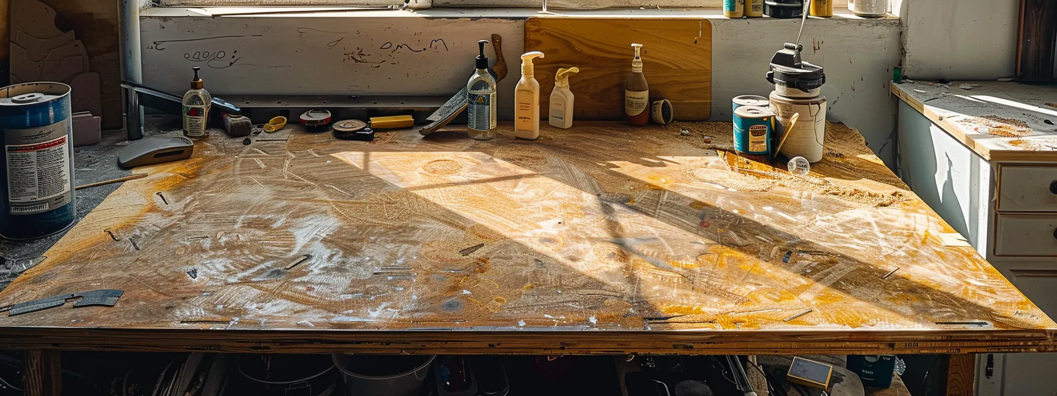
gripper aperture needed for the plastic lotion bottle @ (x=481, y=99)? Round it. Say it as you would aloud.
Five centimetres.

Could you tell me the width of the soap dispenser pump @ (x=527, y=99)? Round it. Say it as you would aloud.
Five centimetres.

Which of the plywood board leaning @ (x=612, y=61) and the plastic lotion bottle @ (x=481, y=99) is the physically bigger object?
The plywood board leaning.

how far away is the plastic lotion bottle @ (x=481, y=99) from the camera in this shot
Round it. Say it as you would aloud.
Two hundred fifty-nine centimetres.

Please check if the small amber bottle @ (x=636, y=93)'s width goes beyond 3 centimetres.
Yes.

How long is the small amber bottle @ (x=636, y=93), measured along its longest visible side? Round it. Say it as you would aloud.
Eighteen centimetres.

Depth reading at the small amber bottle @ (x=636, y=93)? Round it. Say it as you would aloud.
Two hundred seventy-one centimetres.

